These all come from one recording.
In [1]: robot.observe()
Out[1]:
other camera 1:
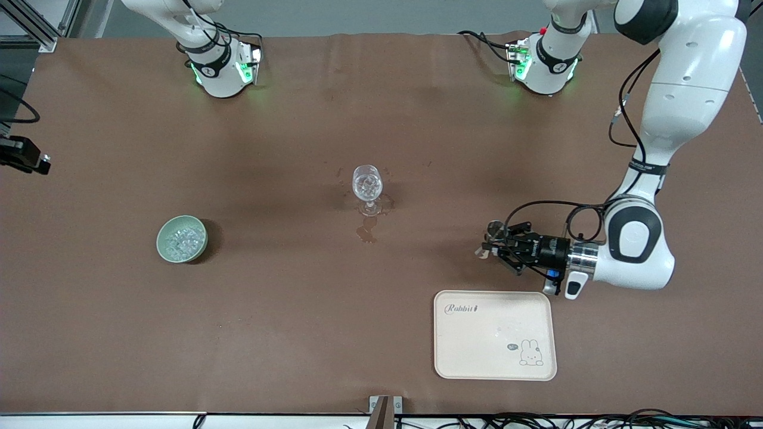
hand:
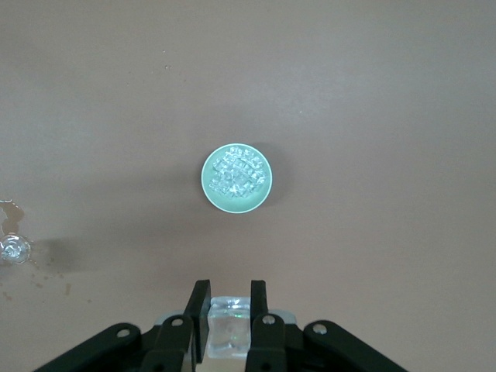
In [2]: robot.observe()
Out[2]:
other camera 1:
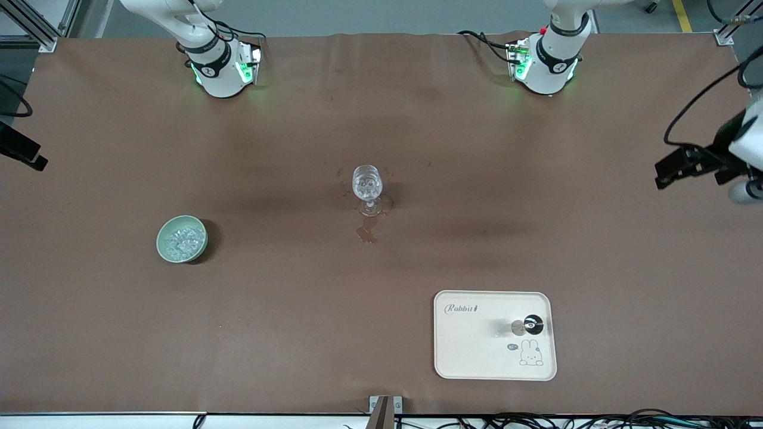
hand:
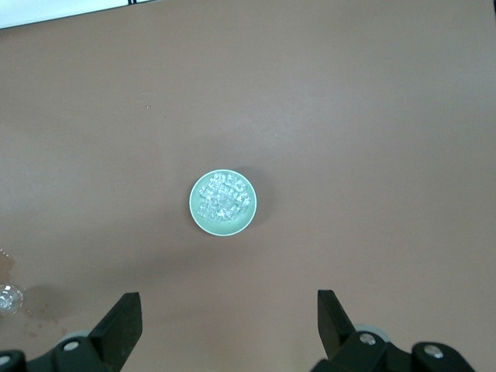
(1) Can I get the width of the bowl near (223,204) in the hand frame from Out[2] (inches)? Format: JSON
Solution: {"value_in": 5.3}
